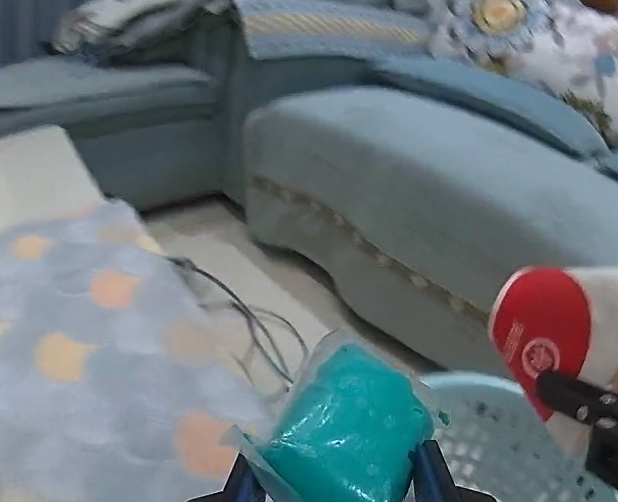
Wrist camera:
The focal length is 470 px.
I'd like the distance from the camera to the surface at column 455, row 15. In millimetres, please. Answer: It's about 1271 mm away.
Find the depth of the surface at column 128, row 167. In millimetres, please. Answer: About 1195 mm.
Can you measure the surface at column 128, row 167 to the surface at column 349, row 484, in millimetres? Answer: It comes to 1239 mm.
Determine whether the surface at column 521, row 70 is located at a distance greater than 500 mm from the camera. (Y/N) Answer: Y
How far from the camera would you say the surface at column 349, row 484 is, in millimetres? Answer: That's 96 mm.
What is the distance between the camera and the surface at column 236, row 204, in millimetres? Answer: The camera is 1446 mm from the surface at column 236, row 204.
Give me the depth of the surface at column 121, row 495. In millimetres, please. Answer: The depth is 230 mm.
depth from camera for the surface at column 244, row 143
In millimetres, please. Answer: 1181 mm from the camera.
